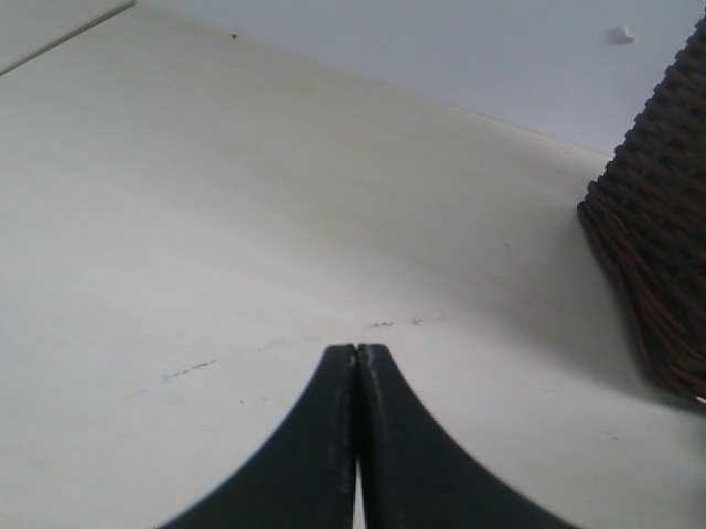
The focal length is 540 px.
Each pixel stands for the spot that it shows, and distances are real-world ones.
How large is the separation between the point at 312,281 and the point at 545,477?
0.17 m

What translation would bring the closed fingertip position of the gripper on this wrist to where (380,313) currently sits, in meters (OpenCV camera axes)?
(0.017, 0.016, 0.231)

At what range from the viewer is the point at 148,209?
373mm

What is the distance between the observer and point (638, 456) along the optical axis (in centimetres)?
31.5

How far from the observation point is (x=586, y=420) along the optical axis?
1.067ft

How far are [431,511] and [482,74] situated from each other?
0.58m

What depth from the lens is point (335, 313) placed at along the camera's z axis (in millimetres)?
342

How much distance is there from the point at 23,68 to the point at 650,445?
546 mm

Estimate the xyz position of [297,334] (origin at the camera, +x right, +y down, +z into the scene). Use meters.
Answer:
(-0.032, 0.056, 0.323)

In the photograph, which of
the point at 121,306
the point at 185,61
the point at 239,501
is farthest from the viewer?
the point at 185,61

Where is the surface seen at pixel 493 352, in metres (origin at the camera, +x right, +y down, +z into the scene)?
(0.091, 0.072, 0.349)

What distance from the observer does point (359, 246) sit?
15.55 inches

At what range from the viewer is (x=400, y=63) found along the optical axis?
23.48 inches

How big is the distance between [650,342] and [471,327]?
0.12 meters

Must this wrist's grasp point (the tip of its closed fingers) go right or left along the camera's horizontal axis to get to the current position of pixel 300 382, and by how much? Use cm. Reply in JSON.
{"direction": "left", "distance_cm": 2.9}

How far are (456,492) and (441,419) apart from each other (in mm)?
250

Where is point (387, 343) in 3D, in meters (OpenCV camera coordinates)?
(0.023, 0.064, 0.334)

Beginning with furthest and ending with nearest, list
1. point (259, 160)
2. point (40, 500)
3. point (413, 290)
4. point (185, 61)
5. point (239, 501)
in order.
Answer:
point (185, 61) > point (259, 160) > point (413, 290) > point (40, 500) > point (239, 501)

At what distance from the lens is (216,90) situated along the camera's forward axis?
51.5cm

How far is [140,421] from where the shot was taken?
26.2 centimetres

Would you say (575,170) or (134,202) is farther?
(575,170)

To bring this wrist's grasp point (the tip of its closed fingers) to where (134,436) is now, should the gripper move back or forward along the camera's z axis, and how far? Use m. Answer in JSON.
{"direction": "forward", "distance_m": 0.137}

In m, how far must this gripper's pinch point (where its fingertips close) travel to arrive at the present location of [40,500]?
0.19

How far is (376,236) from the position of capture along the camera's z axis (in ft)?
1.34

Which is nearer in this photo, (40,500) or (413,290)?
(40,500)

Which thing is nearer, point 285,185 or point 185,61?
point 285,185

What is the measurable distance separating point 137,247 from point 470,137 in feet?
1.18
